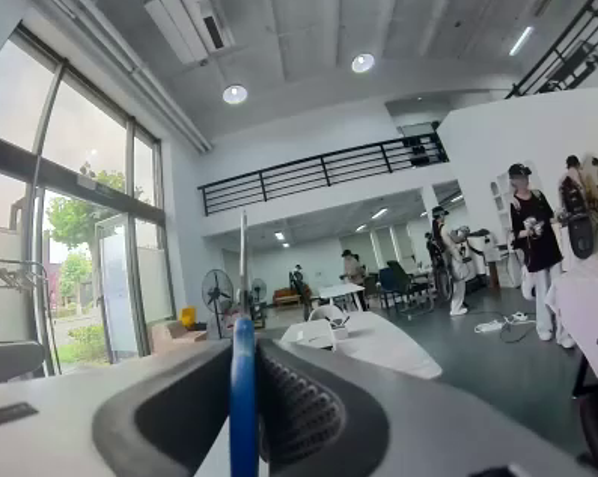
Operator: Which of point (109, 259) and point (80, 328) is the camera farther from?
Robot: point (109, 259)
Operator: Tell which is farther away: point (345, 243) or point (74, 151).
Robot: point (345, 243)
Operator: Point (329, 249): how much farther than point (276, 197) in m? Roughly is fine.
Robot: 2.8
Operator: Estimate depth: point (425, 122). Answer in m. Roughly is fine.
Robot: 6.4
